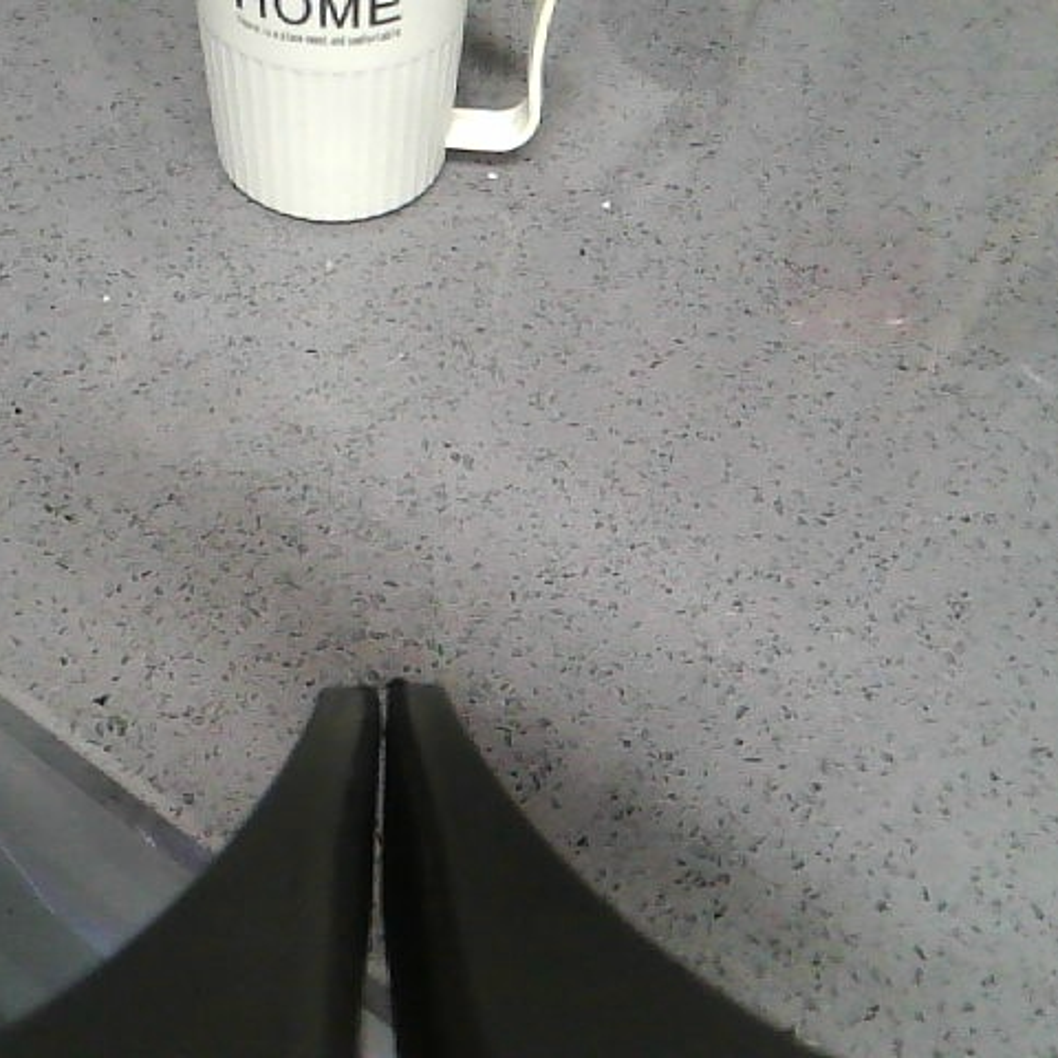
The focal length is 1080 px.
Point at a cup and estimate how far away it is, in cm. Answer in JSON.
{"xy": [338, 120], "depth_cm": 29.7}
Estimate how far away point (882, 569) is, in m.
0.277
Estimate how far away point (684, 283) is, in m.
0.335
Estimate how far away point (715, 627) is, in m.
0.265
